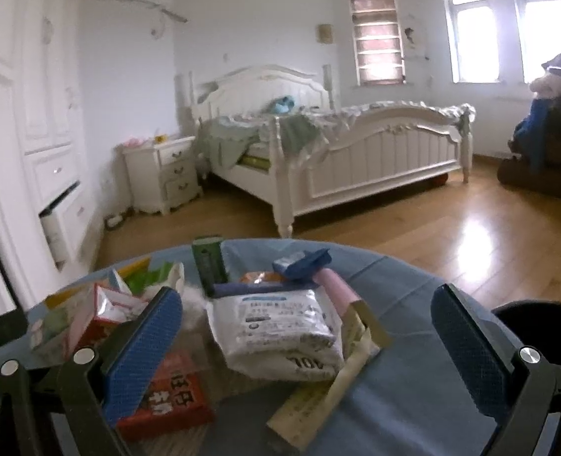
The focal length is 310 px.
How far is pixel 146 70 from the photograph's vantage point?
101.53 inches

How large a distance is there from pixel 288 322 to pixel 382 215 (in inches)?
76.57

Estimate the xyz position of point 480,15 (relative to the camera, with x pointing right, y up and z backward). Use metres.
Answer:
(2.328, 2.490, -2.388)

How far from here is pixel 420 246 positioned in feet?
5.05

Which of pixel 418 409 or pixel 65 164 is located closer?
pixel 418 409

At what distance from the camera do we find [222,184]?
308.2cm

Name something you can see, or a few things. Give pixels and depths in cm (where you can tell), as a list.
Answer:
- black bin [558,338]
- red box [172,398]: 17.7 cm
- tan wrapper [325,398]: 17.2 cm
- white plastic packet [276,323]: 20.1 cm

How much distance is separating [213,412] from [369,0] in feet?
15.19

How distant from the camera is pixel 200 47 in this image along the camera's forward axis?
117.33 inches

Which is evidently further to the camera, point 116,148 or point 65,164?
point 116,148

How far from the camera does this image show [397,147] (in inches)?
76.70

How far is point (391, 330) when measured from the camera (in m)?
0.25

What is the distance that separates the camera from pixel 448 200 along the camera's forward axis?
2114mm

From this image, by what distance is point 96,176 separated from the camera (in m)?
2.22

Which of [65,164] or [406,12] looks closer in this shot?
[65,164]

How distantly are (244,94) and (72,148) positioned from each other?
221.1cm

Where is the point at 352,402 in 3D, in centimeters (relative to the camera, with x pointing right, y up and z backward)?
(4.9, -12.6, -19.1)

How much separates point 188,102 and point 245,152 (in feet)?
5.01
